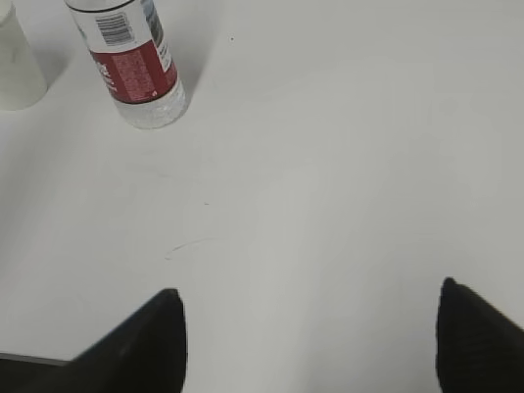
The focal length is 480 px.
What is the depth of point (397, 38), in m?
0.517
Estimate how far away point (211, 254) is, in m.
0.370
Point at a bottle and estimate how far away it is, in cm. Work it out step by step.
Location: (132, 64)
Edges: (99, 70), (163, 40)
Apparent size = √((163 − 99)² + (70 − 40)²) = 71 px
True size ≈ 5.7 cm
Distance from the camera = focal length × true size ÷ apparent size = 480 × 5.7 ÷ 71 = 38.5 cm
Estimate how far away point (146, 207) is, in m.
0.398
